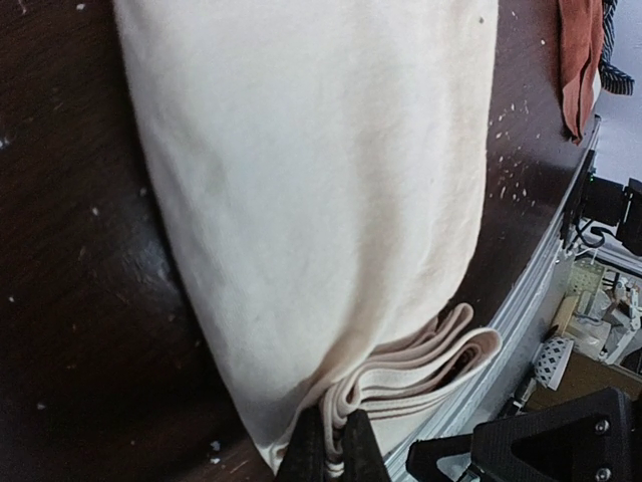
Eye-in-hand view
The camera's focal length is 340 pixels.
Query: Does the camera see point (205, 463) at a greater distance than point (131, 77)? (Y/N)
Result: Y
Query: How far away from the viewer does point (530, 433) sit? Roughly is fine.
Result: 95 millimeters.
Query: Give the depth of point (371, 439) relative to the camera. Roughly is fine.
Result: That's 75 millimeters.
Query: Tell me the distance between the camera and point (363, 383). Roughly is fine.
Result: I'd estimate 97 millimeters.
Query: Guess how far point (373, 229) is from the lens. Roughly is fine.
Result: Point (373, 229) sits about 81 millimeters away.
Query: What's the camera's distance to point (399, 427)? Roughly is fine.
Result: Maybe 112 millimeters.
